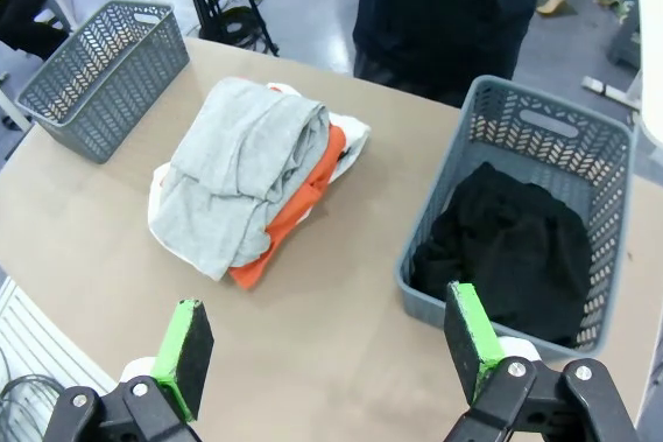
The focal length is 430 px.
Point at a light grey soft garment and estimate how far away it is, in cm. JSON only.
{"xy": [254, 142], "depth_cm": 49.1}
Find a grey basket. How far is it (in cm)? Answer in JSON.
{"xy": [96, 113], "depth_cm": 60.1}
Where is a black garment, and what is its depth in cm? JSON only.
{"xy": [505, 238], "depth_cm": 46.3}
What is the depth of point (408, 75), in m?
0.826
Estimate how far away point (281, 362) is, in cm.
48.3
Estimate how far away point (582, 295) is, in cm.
41.0
